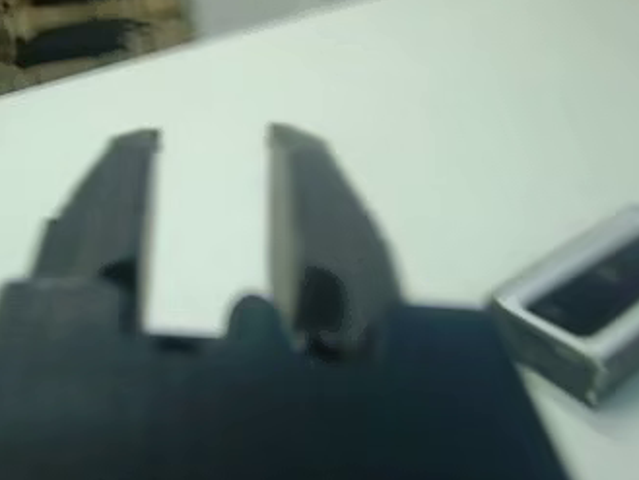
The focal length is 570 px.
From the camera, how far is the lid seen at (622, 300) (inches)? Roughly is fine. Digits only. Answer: 10
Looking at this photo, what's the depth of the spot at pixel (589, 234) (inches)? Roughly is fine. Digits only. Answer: 12
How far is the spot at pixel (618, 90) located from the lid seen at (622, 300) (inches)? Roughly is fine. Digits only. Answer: 11
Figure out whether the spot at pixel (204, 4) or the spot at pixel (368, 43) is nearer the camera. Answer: spot at pixel (368, 43)
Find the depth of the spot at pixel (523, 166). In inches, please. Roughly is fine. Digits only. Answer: 15
